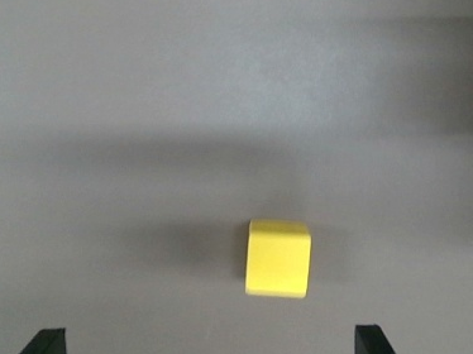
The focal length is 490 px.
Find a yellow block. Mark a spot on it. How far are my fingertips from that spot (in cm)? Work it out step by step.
Where the fingertips would meet: at (211, 335), depth ≈ 16.4 cm
Yellow block: at (278, 259), depth ≈ 39.2 cm
Forward = object depth - fingertip depth = 39.2 - 16.4 = 22.8 cm
Right of the fingertips ≈ 3.9 cm
Down from the fingertips ≈ 2.2 cm
Total distance = √(forward² + right² + down²) = √(22.8² + 3.9² + 2.2²) = 23.2 cm
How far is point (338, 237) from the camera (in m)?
0.44
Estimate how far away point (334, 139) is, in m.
0.43
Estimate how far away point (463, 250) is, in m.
0.43
